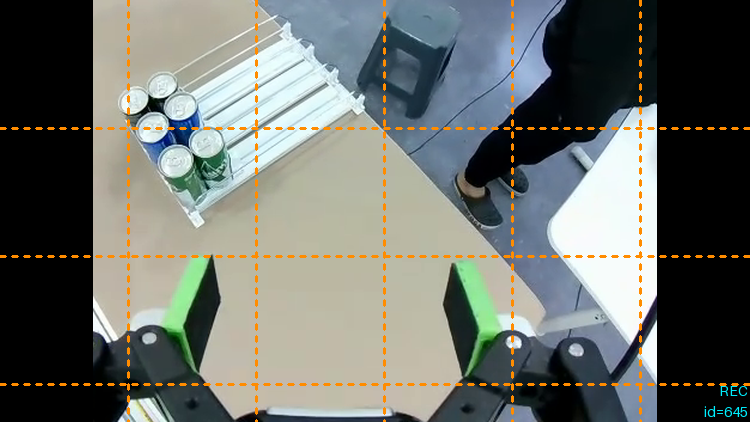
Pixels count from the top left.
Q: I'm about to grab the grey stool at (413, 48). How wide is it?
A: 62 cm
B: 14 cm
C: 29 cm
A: C: 29 cm
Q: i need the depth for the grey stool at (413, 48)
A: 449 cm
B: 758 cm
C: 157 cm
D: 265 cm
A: C: 157 cm
